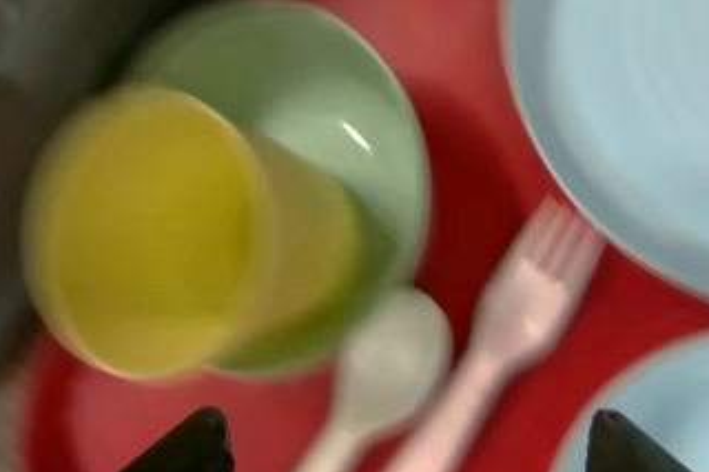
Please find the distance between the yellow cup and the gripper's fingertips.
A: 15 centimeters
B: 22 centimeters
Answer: A
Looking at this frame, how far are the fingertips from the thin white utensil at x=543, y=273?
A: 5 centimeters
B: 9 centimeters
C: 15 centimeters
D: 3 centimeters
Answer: C
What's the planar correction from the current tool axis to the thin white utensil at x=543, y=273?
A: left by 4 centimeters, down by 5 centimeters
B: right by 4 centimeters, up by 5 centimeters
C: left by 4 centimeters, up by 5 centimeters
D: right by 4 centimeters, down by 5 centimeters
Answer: D
